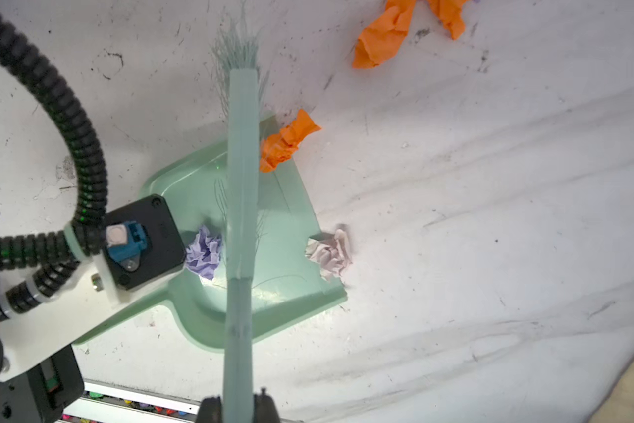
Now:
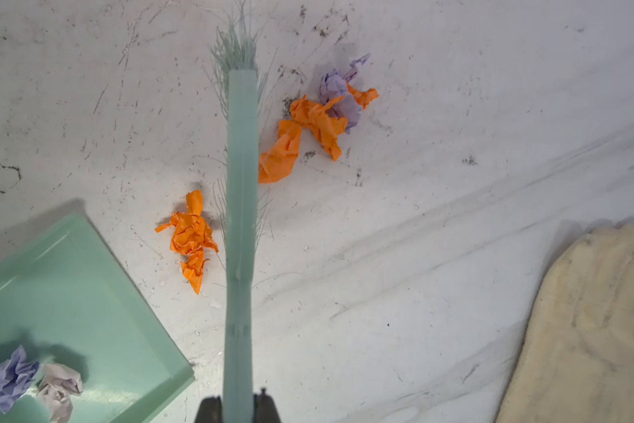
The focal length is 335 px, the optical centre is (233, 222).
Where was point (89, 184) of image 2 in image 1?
[182, 71]
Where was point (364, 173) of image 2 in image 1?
[493, 55]
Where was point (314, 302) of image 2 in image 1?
[407, 207]
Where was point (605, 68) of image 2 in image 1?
out of view
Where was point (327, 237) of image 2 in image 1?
[432, 134]
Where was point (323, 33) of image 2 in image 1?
out of view
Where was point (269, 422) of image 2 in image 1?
on the gripper
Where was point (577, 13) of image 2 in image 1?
out of view
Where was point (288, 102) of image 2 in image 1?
out of view
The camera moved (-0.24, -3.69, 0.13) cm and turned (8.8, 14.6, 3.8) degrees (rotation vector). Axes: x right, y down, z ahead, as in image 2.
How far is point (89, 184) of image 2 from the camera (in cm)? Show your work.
In image 1: (182, 71)
Lens distortion: small, but non-square pixels can throw off triangulation
Estimated depth ≈ 24.4 cm
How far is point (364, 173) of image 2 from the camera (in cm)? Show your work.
In image 1: (493, 55)
Lens distortion: small, but non-square pixels can throw off triangulation
Estimated depth ≈ 26.7 cm
